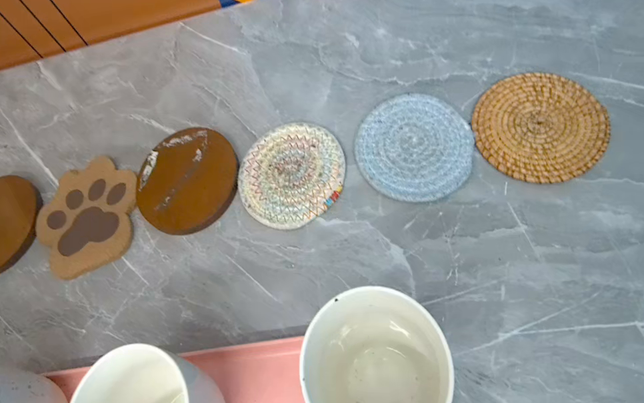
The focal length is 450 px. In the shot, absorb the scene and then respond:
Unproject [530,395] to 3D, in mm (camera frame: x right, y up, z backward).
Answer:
(142, -125, -330)

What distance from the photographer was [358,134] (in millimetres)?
430

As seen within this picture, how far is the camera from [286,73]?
487 millimetres

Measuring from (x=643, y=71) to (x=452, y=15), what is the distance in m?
0.177

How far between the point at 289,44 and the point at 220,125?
0.396ft

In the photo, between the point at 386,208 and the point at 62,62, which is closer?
the point at 386,208

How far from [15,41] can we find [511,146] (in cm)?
63.4

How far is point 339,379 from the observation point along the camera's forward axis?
0.321m

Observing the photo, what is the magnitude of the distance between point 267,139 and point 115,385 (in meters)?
0.246

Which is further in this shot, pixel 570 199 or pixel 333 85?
pixel 333 85

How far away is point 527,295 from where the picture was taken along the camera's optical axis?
13.99 inches

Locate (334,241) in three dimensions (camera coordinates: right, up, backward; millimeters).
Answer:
(8, -32, -399)

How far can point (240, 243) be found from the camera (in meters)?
0.414

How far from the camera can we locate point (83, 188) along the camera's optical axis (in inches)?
18.27

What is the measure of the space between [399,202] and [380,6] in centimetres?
23.0

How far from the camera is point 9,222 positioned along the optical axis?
0.458 metres

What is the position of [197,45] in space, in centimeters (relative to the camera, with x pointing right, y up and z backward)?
(-15.5, 18.1, -53.1)

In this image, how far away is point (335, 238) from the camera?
1.312 ft

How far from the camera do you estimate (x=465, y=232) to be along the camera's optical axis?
0.383 m

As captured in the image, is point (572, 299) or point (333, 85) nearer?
point (572, 299)

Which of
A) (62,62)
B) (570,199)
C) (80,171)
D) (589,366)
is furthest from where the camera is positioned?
(62,62)

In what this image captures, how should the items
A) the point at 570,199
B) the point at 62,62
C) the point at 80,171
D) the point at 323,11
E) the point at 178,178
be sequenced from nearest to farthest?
the point at 570,199
the point at 178,178
the point at 80,171
the point at 323,11
the point at 62,62

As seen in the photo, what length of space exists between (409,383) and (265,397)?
0.359 ft
